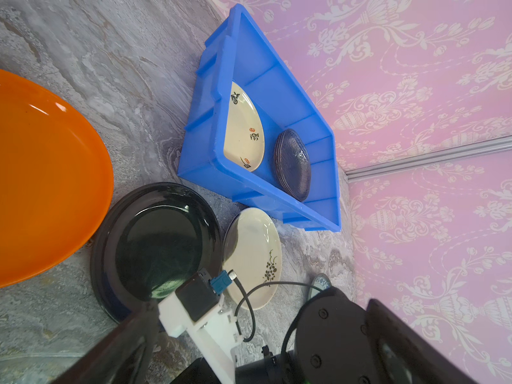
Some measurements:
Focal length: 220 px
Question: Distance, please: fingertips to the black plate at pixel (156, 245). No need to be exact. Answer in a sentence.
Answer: The Euclidean distance from the gripper fingertips to the black plate at pixel (156, 245) is 19 centimetres.

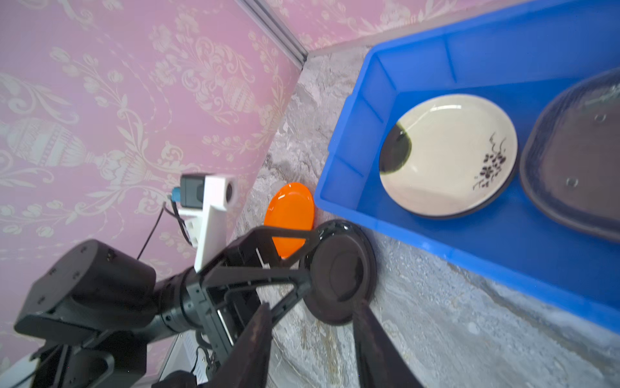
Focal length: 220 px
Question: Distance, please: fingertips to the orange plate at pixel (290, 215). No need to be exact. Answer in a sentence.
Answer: The Euclidean distance from the gripper fingertips to the orange plate at pixel (290, 215) is 37 centimetres.

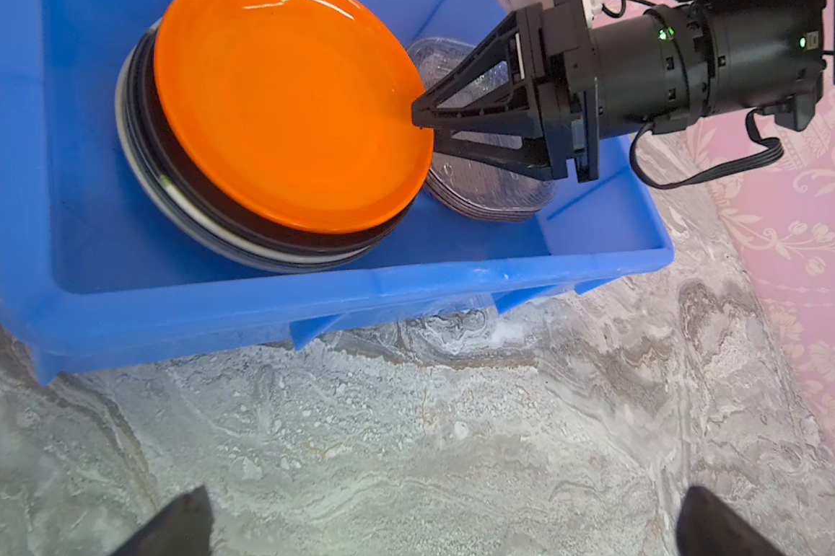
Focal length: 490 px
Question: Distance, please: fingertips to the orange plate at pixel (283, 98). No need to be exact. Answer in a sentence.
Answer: The Euclidean distance from the gripper fingertips to the orange plate at pixel (283, 98) is 22 centimetres.

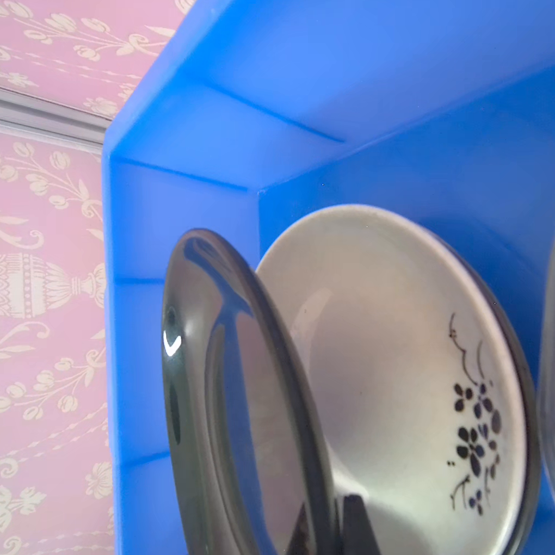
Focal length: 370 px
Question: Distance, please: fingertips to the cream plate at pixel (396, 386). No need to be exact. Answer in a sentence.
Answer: The Euclidean distance from the gripper fingertips to the cream plate is 7 centimetres.

